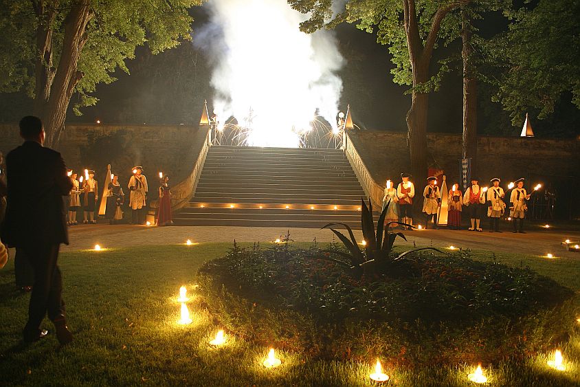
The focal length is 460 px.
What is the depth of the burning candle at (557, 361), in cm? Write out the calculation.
Endpoints: (558, 349), (558, 370)
Real size: about 19.3 cm
Apparent size = 370 - 349 = 21 px
Depth = focal length * real size / apparent size = 460 * 19.3 / 21 = 422.8 cm
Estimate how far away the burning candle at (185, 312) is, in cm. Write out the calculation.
Endpoints: (184, 302), (184, 324)
Real size: about 25.6 cm
Apparent size = 324 - 302 = 22 px
Depth = focal length * real size / apparent size = 460 * 25.6 / 22 = 535.3 cm
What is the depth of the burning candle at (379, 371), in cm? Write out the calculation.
Endpoints: (379, 359), (379, 383)
Real size: about 19.4 cm
Apparent size = 383 - 359 = 24 px
Depth = focal length * real size / apparent size = 460 * 19.4 / 24 = 371.8 cm
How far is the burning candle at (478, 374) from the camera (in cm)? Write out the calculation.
Endpoints: (468, 380), (482, 367)
Real size: about 15.1 cm
Apparent size = sqrt((482 - 468)^2 + (380 - 367)^2) = 19 px
Depth = focal length * real size / apparent size = 460 * 15.1 / 19 = 365.6 cm
